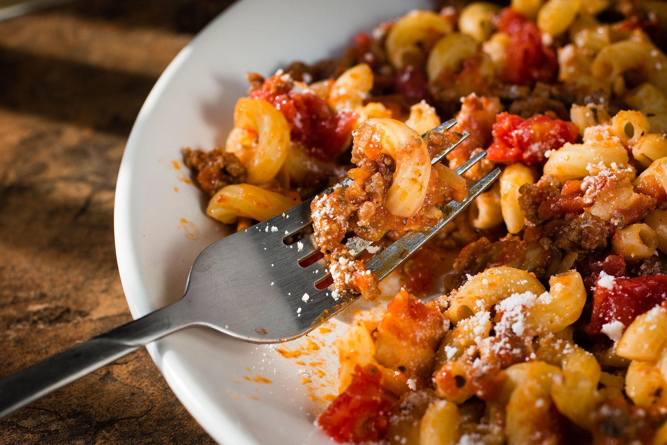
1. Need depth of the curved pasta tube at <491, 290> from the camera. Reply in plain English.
The curved pasta tube at <491, 290> sits about 14.6 cm away.
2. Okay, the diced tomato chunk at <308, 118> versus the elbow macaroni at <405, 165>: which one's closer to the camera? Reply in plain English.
The elbow macaroni is closer to the camera.
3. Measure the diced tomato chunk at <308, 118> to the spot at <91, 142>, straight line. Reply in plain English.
About 9.2 cm apart.
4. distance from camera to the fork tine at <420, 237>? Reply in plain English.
Close to 15.8 cm.
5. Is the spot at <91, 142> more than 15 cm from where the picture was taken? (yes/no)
Yes
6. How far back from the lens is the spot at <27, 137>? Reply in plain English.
Roughly 24.1 cm from the viewpoint.
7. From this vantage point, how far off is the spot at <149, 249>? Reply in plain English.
Maybe 15.1 cm.
